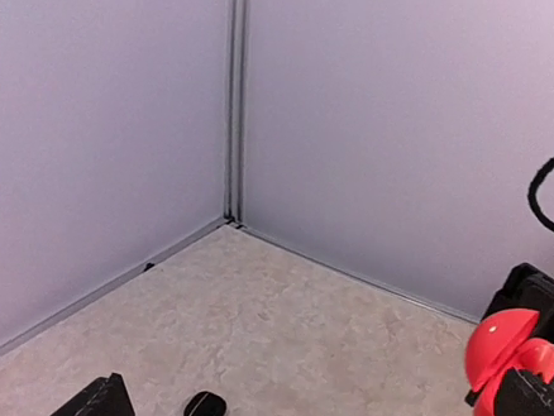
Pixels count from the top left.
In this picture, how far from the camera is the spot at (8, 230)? 570 millimetres
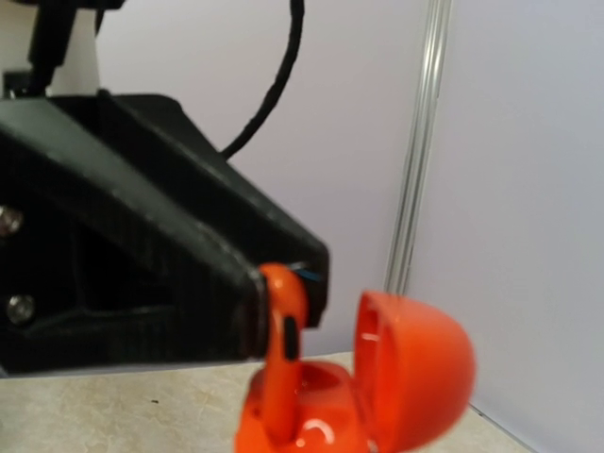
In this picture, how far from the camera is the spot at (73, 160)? 82 millimetres
